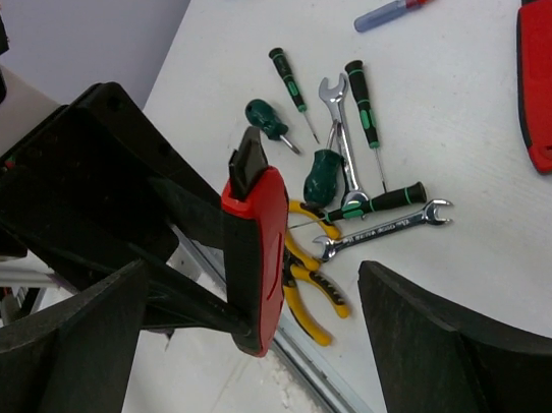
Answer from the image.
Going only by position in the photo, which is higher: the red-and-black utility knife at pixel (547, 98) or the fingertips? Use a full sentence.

The red-and-black utility knife at pixel (547, 98) is higher in the photo.

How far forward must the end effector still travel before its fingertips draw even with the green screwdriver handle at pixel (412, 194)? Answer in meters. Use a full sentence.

Measured along the approach axis, the fingertips are short of the green screwdriver handle at pixel (412, 194) by 0.164 meters.

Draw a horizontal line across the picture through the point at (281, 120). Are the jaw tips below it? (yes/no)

Yes.

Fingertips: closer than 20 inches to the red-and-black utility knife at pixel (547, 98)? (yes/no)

Yes.

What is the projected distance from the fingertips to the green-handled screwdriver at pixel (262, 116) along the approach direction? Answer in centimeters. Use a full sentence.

The fingertips would draw even with the green-handled screwdriver at pixel (262, 116) after a forward move of 32.4 centimeters.

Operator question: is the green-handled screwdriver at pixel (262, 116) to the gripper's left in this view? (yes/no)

No.

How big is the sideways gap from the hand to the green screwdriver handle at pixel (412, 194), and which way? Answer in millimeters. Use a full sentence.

I need to move sideways to line up with the green screwdriver handle at pixel (412, 194), and the move is 143 millimeters right.

